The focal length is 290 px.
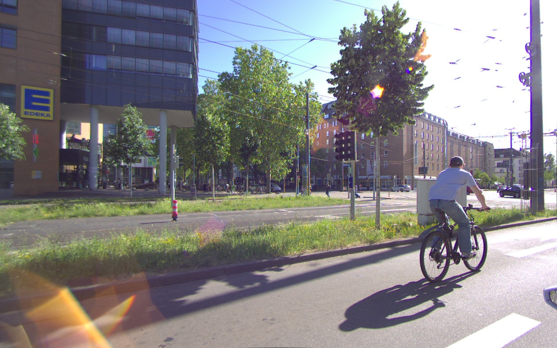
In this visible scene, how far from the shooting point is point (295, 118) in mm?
40121

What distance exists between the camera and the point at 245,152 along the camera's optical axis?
105 ft

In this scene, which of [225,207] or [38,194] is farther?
[38,194]

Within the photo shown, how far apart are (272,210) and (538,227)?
10.7 metres

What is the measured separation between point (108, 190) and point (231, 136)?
1513 centimetres

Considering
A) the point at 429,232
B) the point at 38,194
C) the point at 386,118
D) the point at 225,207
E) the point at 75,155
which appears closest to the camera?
the point at 429,232

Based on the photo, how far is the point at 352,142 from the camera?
10.3 metres

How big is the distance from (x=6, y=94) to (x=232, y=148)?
24302mm

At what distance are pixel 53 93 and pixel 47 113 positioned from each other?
212 centimetres

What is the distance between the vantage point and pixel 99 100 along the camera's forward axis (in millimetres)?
32617

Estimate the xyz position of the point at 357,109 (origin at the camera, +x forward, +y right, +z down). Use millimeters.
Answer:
(8254, 2223, -1841)

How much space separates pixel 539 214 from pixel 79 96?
4039 centimetres

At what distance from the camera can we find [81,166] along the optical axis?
34888 mm

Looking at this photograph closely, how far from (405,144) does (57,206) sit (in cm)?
7627

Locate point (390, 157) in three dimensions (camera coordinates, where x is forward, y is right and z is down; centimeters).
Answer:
(7631, 2945, -488)

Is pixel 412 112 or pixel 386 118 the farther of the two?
pixel 386 118

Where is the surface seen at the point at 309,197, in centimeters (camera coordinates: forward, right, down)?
(2456, 250, 181)

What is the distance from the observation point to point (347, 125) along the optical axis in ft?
28.9

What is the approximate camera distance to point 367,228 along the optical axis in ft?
26.7

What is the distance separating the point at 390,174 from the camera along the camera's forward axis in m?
76.2

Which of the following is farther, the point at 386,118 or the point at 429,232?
the point at 386,118

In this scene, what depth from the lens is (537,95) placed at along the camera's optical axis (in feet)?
42.5

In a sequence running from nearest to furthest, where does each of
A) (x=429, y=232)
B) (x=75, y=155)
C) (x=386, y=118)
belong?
1. (x=429, y=232)
2. (x=386, y=118)
3. (x=75, y=155)
